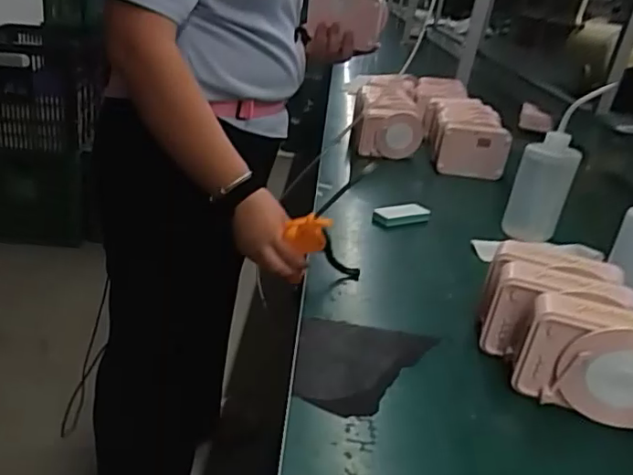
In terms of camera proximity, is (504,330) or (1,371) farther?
(1,371)

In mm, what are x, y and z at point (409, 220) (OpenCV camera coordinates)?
(143, -26, 993)

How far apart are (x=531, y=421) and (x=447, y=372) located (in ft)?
0.283

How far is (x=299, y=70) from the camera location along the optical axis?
987 millimetres

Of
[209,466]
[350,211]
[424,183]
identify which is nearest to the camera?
[350,211]

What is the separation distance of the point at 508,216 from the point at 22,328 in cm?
148.7

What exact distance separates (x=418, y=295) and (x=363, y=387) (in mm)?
249

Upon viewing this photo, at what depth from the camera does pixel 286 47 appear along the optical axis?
3.032 ft

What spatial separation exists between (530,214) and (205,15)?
1.896 feet

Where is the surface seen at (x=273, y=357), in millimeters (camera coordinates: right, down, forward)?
(-110, 293, 1392)

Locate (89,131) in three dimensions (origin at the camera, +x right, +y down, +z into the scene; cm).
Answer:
(-84.1, -39.4, 203.4)

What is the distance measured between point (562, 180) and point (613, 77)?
1297 mm

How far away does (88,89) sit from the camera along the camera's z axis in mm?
1968

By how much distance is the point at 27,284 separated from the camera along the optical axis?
1901 millimetres

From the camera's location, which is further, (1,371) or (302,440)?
(1,371)

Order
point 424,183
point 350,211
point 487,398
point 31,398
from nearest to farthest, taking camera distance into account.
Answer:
point 487,398, point 350,211, point 424,183, point 31,398

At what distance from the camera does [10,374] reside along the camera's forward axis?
1590mm

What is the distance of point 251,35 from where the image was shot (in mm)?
837

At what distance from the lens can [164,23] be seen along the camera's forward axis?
2.258ft

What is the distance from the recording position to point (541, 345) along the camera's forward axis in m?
0.587

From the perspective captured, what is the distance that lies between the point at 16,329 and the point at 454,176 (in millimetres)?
1387

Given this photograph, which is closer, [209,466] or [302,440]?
[302,440]

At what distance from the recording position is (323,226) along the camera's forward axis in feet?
2.389
